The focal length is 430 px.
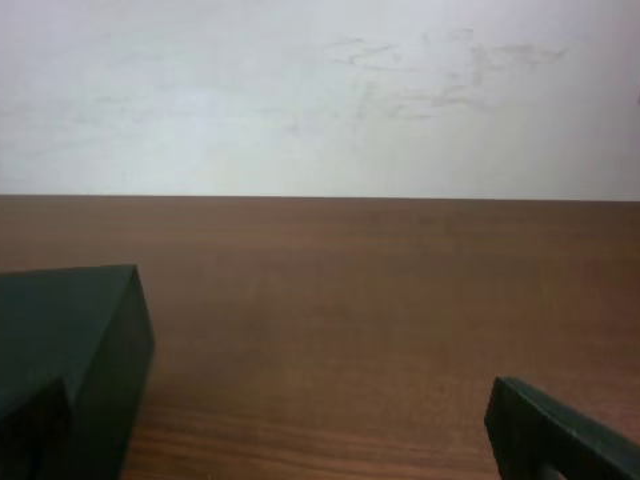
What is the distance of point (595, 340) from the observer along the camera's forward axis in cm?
36.9

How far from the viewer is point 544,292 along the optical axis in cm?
42.5

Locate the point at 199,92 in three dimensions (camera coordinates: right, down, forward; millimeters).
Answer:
(-164, -200, 573)

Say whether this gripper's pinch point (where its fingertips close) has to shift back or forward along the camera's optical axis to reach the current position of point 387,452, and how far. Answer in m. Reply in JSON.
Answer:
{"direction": "forward", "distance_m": 0.181}

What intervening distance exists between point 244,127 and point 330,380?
38.9 cm

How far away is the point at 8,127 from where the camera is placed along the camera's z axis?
608 mm

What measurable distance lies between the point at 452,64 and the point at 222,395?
46.2 cm

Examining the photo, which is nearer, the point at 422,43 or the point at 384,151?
the point at 422,43

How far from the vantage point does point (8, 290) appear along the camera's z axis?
0.938 feet

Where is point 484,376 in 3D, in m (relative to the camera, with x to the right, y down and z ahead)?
(0.121, 0.101, 0.333)

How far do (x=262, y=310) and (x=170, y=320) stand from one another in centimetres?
8.5

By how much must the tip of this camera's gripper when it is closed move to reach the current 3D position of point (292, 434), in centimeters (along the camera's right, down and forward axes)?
(-0.9, 9.4, 19.1)

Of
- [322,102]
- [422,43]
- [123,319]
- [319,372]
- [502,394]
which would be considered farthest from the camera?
[322,102]

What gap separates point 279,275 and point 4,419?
38.4 cm

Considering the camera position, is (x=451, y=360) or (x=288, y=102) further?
(x=288, y=102)

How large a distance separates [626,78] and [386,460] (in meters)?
0.523

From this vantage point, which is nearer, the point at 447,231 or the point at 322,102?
the point at 447,231

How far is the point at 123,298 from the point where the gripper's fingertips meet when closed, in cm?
22.9

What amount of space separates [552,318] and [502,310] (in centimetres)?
4.0

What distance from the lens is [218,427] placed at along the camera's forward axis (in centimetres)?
28.8

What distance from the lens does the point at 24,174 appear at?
25.32 inches

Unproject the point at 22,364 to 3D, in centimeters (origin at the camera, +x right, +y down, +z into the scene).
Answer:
(-16.5, 6.9, 22.4)

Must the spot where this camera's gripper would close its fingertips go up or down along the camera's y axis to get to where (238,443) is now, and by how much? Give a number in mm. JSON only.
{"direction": "down", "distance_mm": 98}

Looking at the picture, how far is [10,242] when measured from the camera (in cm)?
51.5

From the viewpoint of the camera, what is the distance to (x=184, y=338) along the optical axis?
0.365m

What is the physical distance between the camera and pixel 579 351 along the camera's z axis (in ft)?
1.173

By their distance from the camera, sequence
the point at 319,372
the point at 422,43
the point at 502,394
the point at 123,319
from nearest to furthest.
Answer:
the point at 502,394 → the point at 123,319 → the point at 319,372 → the point at 422,43
